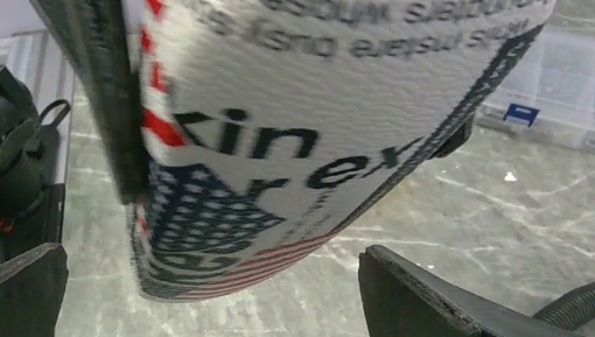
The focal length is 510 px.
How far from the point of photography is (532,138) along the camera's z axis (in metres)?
0.552

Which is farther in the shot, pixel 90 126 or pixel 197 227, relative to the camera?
pixel 90 126

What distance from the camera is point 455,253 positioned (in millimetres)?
458

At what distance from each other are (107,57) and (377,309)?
9.1 cm

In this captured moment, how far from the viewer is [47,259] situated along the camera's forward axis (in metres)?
0.129

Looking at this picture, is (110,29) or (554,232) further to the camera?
(554,232)

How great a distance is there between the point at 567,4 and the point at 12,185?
0.709m

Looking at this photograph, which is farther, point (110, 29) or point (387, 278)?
point (387, 278)

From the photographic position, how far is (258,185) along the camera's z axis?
0.081m

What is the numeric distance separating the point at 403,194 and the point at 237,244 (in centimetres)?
41.1

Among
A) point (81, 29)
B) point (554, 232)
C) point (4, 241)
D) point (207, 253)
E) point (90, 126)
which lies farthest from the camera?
point (90, 126)

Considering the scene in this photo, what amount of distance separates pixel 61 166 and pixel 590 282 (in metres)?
0.501

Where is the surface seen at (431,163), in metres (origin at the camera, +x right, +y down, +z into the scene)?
(0.130, -0.004, 0.525)

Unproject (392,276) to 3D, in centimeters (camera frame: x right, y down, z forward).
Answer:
(2.2, 2.5, 12.1)

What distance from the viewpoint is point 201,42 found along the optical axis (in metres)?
0.060

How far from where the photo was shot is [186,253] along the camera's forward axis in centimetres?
10.7

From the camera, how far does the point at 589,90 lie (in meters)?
0.539

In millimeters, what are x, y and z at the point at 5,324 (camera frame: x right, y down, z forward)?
(-64, 34, 102)

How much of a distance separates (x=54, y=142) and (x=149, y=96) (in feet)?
1.654

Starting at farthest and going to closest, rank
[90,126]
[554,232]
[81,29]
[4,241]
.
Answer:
[90,126]
[554,232]
[4,241]
[81,29]

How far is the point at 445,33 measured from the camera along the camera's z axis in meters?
0.066

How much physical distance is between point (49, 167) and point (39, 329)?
42.4cm

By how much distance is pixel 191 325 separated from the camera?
1.316 feet
